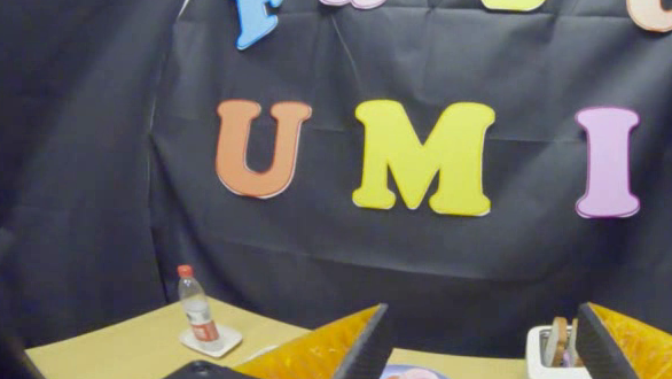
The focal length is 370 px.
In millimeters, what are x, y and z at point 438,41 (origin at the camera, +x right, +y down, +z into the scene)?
(239, -428, 842)

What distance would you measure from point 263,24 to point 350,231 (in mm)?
757

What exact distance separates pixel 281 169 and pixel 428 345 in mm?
645

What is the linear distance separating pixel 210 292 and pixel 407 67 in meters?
0.99

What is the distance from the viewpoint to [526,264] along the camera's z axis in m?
0.75

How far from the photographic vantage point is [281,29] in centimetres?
103.1

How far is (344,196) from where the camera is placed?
3.093 feet

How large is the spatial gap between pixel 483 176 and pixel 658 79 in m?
0.53

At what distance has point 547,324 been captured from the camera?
0.74 m

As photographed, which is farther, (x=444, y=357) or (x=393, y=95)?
(x=393, y=95)

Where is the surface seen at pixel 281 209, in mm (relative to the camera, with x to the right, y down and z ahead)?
(-154, 64, 1013)

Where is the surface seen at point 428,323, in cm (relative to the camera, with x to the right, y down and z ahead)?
(20.0, 38.8, 85.7)

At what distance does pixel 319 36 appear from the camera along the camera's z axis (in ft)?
3.20

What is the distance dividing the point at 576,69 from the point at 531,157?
283 millimetres

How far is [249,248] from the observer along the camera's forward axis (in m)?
1.06

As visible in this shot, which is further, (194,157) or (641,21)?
(194,157)

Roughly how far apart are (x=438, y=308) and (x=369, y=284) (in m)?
0.18

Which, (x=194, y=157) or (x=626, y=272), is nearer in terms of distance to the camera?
(x=626, y=272)

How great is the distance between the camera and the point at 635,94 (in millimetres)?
629

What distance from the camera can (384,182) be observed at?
90.3 cm

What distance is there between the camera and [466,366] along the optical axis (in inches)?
26.52
